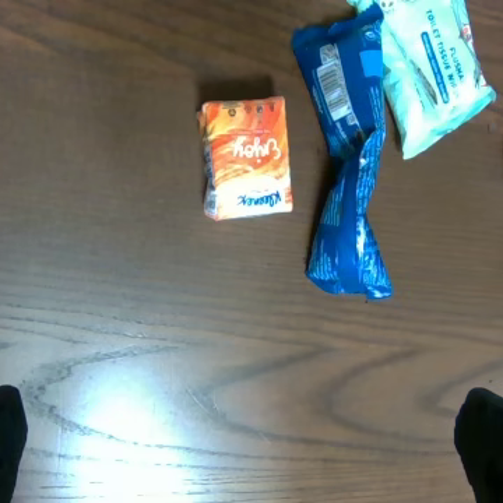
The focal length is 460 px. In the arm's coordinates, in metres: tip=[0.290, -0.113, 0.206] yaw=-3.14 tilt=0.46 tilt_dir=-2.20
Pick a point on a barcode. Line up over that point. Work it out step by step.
Barcode: at (329, 71)
Going straight down, the gripper lands at: (145, 273)
Offset right in the image ~ 0.113 m
Offset up in the image ~ 0.132 m
Image right, in the arm's axes = (cos(yaw), sin(yaw)) = (cos(-3.14), sin(-3.14)) = (-1.000, -0.002)
Image up, in the arm's axes = (-sin(yaw), cos(yaw)) = (0.002, -1.000)
Move = offset right * image right + offset up * image up = 0.113 * (-1.000, -0.002) + 0.132 * (0.002, -1.000) = (-0.113, -0.132) m
Goal = tip + move = (0.290, -0.113) + (-0.113, -0.132) = (0.177, -0.245) m
Length of the move = sqrt((-0.113)**2 + (-0.132)**2) = 0.174 m
Already lined up (within 0.02 m)? 0.174 >= 0.02, so no
